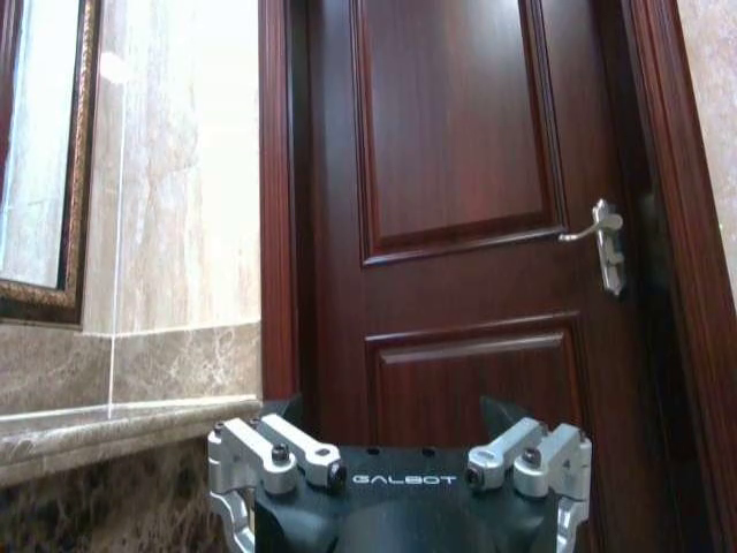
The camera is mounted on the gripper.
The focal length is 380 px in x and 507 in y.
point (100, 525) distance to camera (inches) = 18.6
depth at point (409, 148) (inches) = 36.2
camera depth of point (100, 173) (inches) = 37.2
